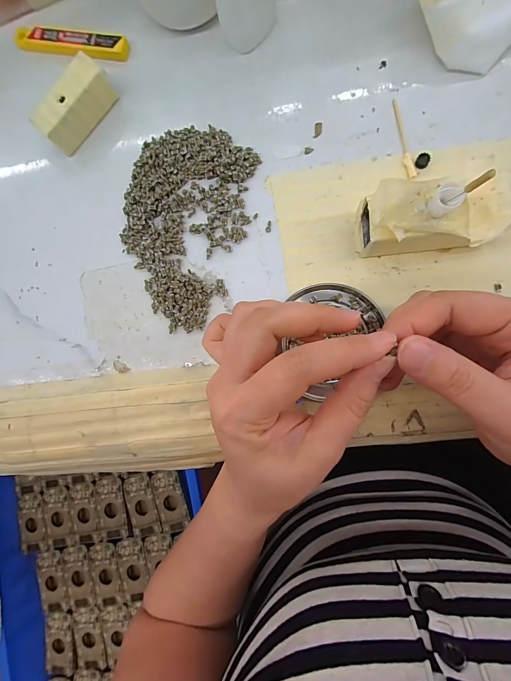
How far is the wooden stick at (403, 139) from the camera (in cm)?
22.0
